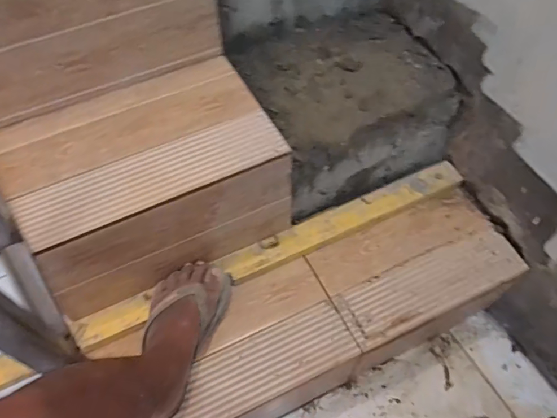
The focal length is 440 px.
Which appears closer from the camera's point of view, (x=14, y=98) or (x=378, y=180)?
(x=14, y=98)

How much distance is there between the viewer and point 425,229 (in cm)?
81.5

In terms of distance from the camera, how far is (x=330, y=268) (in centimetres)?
77.2

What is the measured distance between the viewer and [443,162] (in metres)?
0.880

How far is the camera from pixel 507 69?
2.169ft

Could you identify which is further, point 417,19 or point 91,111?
point 417,19

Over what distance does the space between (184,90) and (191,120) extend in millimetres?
67

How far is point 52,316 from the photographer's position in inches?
20.27

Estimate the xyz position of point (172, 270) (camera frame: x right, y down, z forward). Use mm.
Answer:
(-177, 103, 721)

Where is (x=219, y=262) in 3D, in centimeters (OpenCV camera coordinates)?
(-10.3, 9.3, 75.5)

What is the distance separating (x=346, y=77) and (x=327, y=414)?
61.3 cm

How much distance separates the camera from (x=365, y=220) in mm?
815

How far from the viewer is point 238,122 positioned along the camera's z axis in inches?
26.31

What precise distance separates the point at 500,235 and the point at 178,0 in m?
0.665

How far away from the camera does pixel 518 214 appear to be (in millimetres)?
760

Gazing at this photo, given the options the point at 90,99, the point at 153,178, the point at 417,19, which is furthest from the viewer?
the point at 417,19

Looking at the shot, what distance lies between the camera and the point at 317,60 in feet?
2.628

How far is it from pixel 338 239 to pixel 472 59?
35.7cm

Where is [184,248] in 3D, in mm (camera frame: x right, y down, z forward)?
(-151, 64, 696)

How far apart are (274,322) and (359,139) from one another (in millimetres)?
329

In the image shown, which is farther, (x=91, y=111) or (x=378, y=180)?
(x=378, y=180)

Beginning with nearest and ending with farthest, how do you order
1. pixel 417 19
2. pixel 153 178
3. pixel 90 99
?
pixel 153 178 < pixel 90 99 < pixel 417 19

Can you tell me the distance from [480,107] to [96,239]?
0.633m
